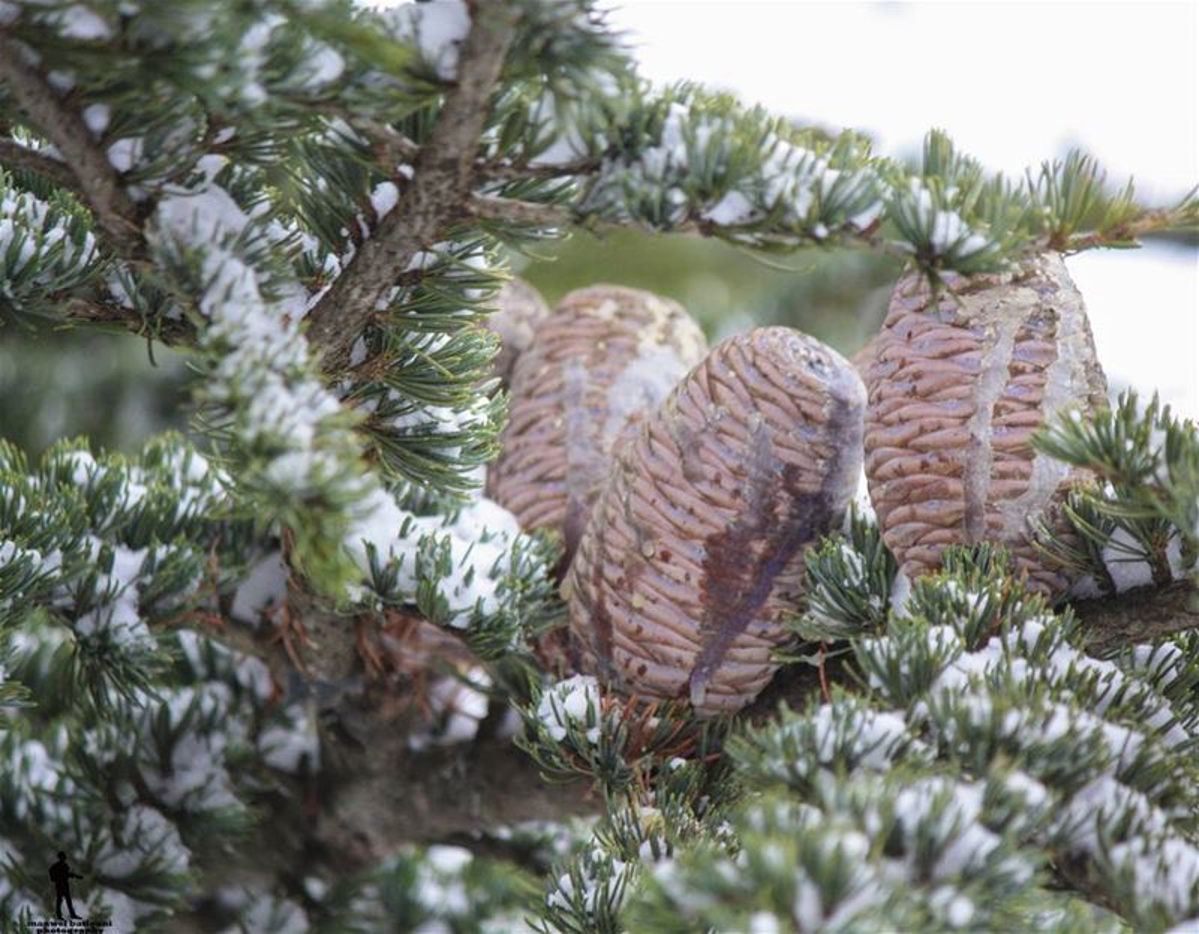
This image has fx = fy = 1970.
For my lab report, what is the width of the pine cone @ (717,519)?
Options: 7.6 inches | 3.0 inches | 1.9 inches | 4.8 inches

1.9 inches

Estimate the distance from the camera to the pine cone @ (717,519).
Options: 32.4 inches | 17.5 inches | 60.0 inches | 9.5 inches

17.5 inches

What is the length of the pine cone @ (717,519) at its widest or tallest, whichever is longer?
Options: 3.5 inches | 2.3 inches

3.5 inches

